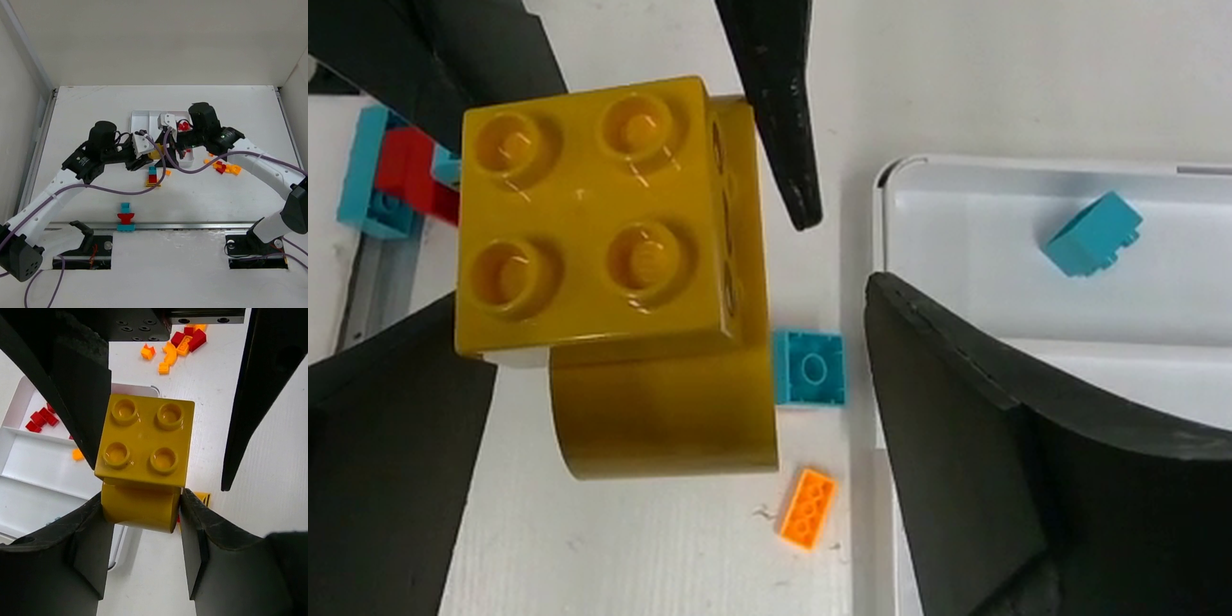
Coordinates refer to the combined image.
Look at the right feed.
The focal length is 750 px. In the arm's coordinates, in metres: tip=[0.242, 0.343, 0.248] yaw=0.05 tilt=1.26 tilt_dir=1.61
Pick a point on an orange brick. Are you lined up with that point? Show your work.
Orange brick: pixel (811, 507)
Where the gripper would land if lowered straight down: (683, 295)
Error right in the picture ≈ 0.052 m
Error up in the picture ≈ -0.041 m
Picture right, in the arm's axes = (cos(yaw), sin(yaw)) = (cos(0.05), sin(0.05)) = (0.999, 0.050)
Picture up, in the arm's axes = (-sin(yaw), cos(yaw)) = (-0.050, 0.999)
Move = error right * picture right + error up * picture up = 0.052 * (0.999, 0.050) + (-0.041) * (-0.050, 0.999) = (0.054, -0.038) m
Target = tip + move = (0.242, 0.343) + (0.054, -0.038) = (0.296, 0.305) m
Distance to move = sqrt(0.054^2 + (-0.038)^2) = 0.066 m
Lined up (within 0.02 m)? 0.066 >= 0.02, so no
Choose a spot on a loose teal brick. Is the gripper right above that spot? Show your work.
Loose teal brick: pixel (807, 365)
Where the gripper would land if lowered straight down: (683, 295)
Error right in the picture ≈ 0.050 m
Error up in the picture ≈ 0.018 m, ignoring height (the point only appears below the landing spot because of the viewpoint)
Picture right, in the arm's axes = (cos(yaw), sin(yaw)) = (cos(0.05), sin(0.05)) = (0.999, 0.050)
Picture up, in the arm's axes = (-sin(yaw), cos(yaw)) = (-0.050, 0.999)
Move = error right * picture right + error up * picture up = 0.050 * (0.999, 0.050) + 0.018 * (-0.050, 0.999) = (0.049, 0.020) m
Target = tip + move = (0.242, 0.343) + (0.049, 0.020) = (0.291, 0.363) m
Distance to move = sqrt(0.049^2 + 0.020^2) = 0.053 m
Lined up (within 0.02 m)? 0.053 >= 0.02, so no
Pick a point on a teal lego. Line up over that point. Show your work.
Teal lego: pixel (1091, 234)
Where the gripper would land if lowered straight down: (683, 295)
Error right in the picture ≈ 0.181 m
Error up in the picture ≈ 0.072 m
Picture right, in the arm's axes = (cos(yaw), sin(yaw)) = (cos(0.05), sin(0.05)) = (0.999, 0.050)
Picture up, in the arm's axes = (-sin(yaw), cos(yaw)) = (-0.050, 0.999)
Move = error right * picture right + error up * picture up = 0.181 * (0.999, 0.050) + 0.072 * (-0.050, 0.999) = (0.177, 0.081) m
Target = tip + move = (0.242, 0.343) + (0.177, 0.081) = (0.419, 0.424) m
Distance to move = sqrt(0.177^2 + 0.081^2) = 0.195 m
Lined up before moving (within 0.02 m)? 0.195 >= 0.02, so no
